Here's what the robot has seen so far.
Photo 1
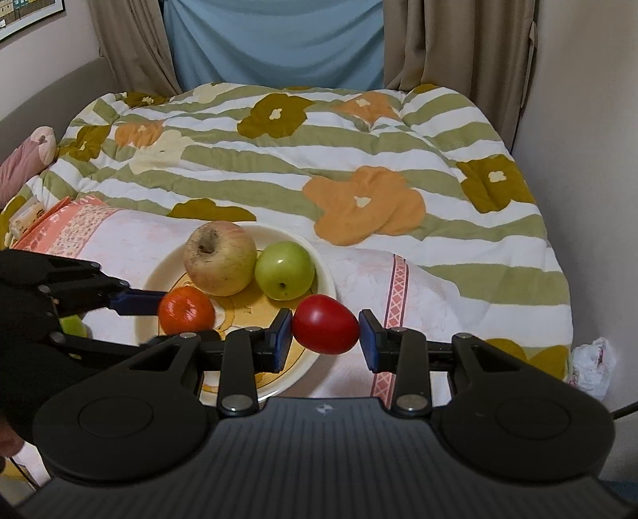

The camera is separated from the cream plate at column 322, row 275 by 27.2 centimetres.
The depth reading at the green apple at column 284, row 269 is 25.7 centimetres.
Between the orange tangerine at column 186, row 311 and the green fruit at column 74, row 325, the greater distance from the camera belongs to the green fruit.
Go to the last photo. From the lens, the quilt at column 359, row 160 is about 73.6 centimetres away.
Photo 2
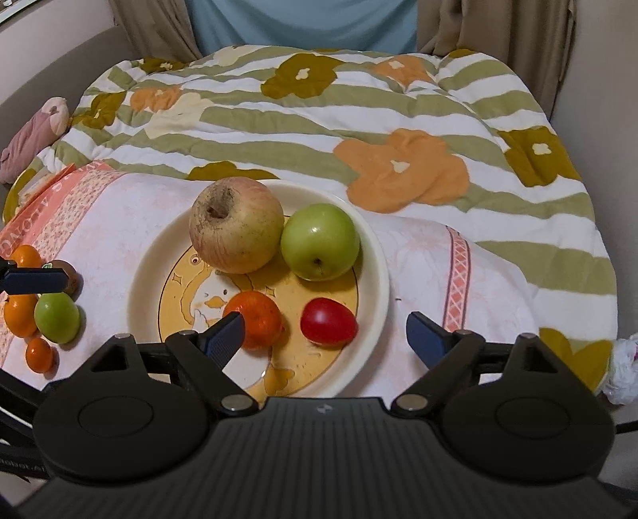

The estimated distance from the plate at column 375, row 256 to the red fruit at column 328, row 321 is 5.5 centimetres.
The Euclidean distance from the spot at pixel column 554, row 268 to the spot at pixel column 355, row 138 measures 48.3 centimetres.
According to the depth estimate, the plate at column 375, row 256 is 20.1 centimetres from the camera.
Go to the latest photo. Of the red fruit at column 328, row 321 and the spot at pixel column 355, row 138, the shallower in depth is the red fruit at column 328, row 321.
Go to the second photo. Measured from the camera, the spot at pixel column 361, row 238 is 21.4 centimetres away.
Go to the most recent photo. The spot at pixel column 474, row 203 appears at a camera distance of 49.6 centimetres.
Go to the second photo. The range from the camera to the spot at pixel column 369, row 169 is 56.7 centimetres.
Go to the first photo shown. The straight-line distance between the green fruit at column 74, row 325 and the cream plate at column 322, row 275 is 28.3 centimetres.
